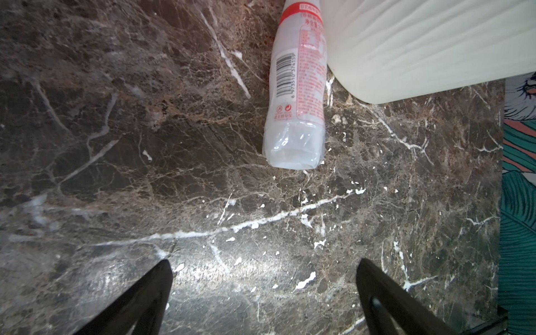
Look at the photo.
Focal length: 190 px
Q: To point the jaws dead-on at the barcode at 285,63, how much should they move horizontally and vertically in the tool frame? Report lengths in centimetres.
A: Move the gripper 2.0 centimetres to the right and 8.6 centimetres up.
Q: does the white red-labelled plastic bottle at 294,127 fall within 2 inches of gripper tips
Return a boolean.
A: False
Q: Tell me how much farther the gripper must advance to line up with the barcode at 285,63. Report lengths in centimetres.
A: Something like 12.2 centimetres.
